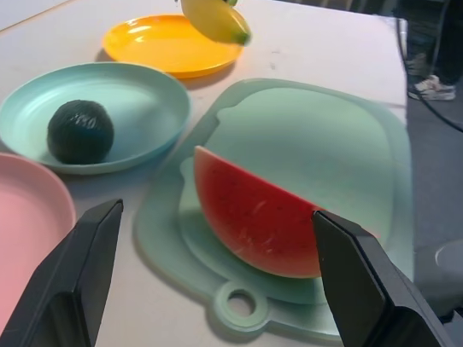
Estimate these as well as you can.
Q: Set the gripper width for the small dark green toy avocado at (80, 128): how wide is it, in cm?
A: The span of the small dark green toy avocado at (80, 128) from edge to edge is 5.5 cm.
